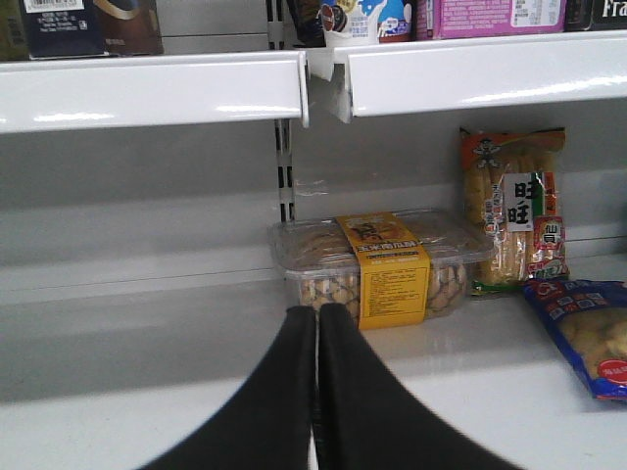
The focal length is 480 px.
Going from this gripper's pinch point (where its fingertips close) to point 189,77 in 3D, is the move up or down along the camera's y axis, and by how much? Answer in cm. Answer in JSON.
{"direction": "up", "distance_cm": 9.8}

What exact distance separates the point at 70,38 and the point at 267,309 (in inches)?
15.31

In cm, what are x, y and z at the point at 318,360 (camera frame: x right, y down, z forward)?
(0.1, 3.0, 10.0)

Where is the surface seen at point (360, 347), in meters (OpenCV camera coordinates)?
(0.009, 0.025, 0.093)

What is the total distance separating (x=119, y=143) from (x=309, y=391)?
0.56 meters

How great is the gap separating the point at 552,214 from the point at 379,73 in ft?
1.47

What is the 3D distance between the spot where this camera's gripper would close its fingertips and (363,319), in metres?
0.40

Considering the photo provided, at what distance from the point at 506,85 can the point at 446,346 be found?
332 millimetres

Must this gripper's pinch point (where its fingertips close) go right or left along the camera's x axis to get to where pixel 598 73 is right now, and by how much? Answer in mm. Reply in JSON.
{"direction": "right", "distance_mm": 133}

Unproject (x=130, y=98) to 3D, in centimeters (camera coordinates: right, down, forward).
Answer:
(-8.6, -5.7, 22.9)

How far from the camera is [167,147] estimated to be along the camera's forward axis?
1.925 feet

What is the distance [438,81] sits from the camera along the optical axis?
224 mm

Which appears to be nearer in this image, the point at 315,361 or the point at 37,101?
the point at 315,361

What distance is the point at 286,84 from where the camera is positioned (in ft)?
0.78

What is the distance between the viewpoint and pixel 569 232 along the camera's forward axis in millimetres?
683

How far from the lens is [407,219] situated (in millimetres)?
602

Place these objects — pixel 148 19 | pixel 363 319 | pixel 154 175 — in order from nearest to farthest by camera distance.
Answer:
1. pixel 148 19
2. pixel 363 319
3. pixel 154 175

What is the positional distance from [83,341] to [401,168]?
43.0 cm

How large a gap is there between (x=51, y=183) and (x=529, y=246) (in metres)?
0.58

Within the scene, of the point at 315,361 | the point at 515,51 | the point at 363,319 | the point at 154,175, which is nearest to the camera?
the point at 315,361

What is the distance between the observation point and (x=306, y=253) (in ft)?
1.72

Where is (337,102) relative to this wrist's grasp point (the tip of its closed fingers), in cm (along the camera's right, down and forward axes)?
(1.3, -9.1, 13.2)

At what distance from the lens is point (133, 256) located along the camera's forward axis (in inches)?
24.63

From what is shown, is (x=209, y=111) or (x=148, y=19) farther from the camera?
(x=148, y=19)

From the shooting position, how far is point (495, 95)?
22.6cm

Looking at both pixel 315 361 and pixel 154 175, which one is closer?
pixel 315 361

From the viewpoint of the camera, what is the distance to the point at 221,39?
546 mm
